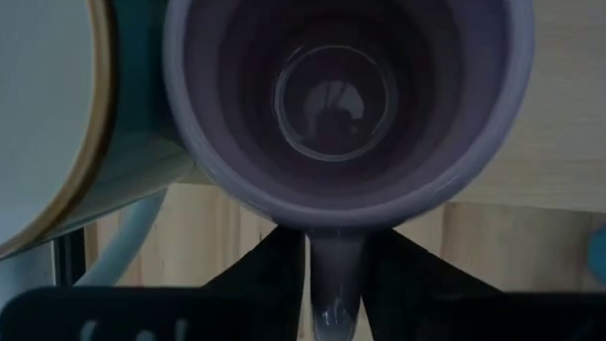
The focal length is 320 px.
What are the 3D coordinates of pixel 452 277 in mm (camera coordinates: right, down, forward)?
(30, 21, 63)

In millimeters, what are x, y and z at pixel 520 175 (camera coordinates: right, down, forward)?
(114, 3, 165)

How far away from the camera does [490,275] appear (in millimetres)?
316

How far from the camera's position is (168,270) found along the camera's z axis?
34.4 centimetres

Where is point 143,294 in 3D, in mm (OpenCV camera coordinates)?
(-17, 13, 34)

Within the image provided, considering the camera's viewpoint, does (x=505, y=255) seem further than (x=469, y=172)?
Yes

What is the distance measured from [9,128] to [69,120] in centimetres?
1.3

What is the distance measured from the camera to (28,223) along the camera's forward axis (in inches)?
2.52

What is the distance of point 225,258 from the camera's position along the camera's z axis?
0.338 meters

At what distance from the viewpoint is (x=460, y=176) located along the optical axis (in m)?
0.066

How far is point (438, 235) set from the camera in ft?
1.039

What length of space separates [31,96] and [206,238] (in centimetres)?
29.5

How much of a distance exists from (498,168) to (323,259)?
134 mm

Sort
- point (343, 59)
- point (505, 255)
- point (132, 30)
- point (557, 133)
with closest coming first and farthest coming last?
point (132, 30) → point (343, 59) → point (557, 133) → point (505, 255)

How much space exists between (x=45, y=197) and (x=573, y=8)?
0.222m

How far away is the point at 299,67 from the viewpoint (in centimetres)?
13.0

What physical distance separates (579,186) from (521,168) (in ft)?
0.102

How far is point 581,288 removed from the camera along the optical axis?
1.017 feet

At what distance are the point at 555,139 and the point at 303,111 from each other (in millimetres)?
133

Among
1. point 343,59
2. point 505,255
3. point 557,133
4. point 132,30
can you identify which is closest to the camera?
point 132,30

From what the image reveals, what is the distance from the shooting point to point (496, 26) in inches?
2.71

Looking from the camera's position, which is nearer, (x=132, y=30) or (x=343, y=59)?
(x=132, y=30)

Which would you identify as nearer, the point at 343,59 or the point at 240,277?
the point at 240,277
